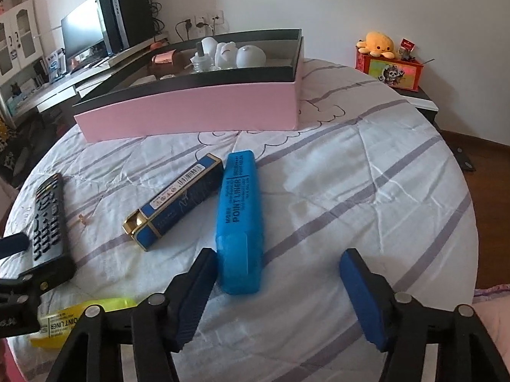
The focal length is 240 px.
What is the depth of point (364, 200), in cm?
14.1
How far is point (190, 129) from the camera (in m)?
0.210
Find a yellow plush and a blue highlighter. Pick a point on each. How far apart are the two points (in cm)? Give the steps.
Yellow plush: pixel (376, 44), depth: about 86.2 cm
Blue highlighter: pixel (240, 218), depth: about 11.8 cm
Gap across the image: about 85.0 cm
Depth gap = 86.2 - 11.8 = 74.4 cm
Total distance = sqrt(gap across the image^2 + depth gap^2) = sqrt(85.0^2 + 74.4^2) = 113.0 cm
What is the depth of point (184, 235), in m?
0.133
